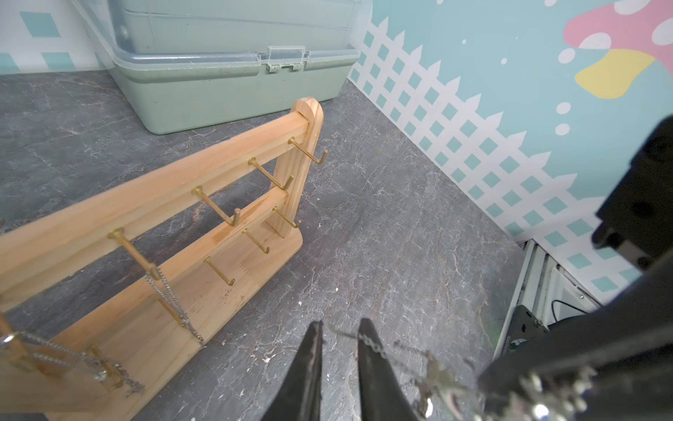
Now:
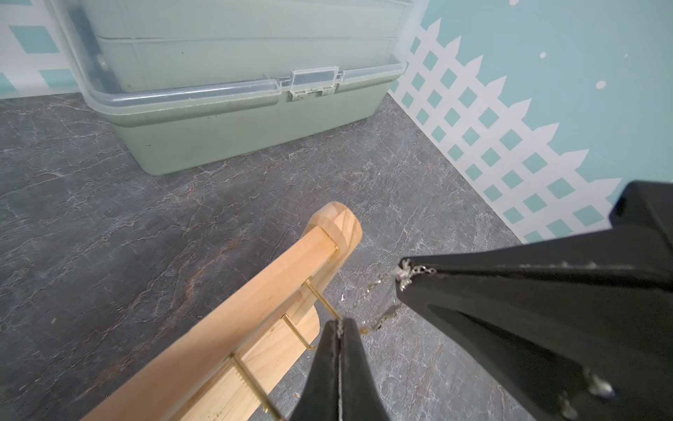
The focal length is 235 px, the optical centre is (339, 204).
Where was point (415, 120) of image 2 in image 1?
[375, 104]
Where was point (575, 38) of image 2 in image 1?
[484, 27]
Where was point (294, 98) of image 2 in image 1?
[271, 70]
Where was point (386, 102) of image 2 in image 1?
[349, 88]
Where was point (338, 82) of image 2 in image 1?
[305, 60]
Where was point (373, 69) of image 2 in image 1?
[334, 52]
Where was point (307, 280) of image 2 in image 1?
[291, 139]
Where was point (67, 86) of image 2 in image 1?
[66, 67]
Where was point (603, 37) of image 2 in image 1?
[501, 25]
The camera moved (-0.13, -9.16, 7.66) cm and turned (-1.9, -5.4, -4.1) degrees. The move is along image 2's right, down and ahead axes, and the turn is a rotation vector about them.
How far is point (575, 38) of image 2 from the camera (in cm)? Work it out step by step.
In image 1: (484, 27)
Lens distortion: small, but non-square pixels can throw off triangulation
Depth by eye ≈ 36.7 cm
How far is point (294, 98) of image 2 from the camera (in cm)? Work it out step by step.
In image 1: (271, 70)
Lens distortion: small, but non-square pixels can throw off triangulation
Depth by eye ≈ 29.2 cm
